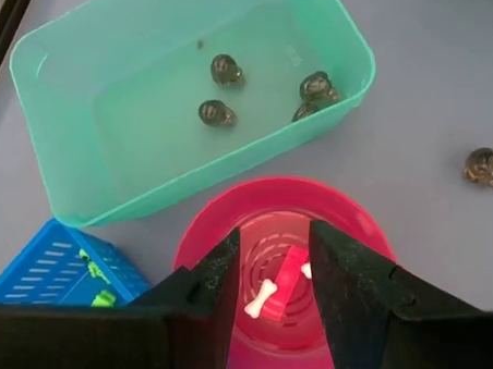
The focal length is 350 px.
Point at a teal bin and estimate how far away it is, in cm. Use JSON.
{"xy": [56, 107], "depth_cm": 23.3}
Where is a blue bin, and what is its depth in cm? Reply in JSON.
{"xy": [60, 271], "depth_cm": 23.1}
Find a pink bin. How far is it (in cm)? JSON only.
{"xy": [360, 222], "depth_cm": 18.4}
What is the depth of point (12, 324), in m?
0.04
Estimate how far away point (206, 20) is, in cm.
25.7
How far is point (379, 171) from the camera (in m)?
0.22
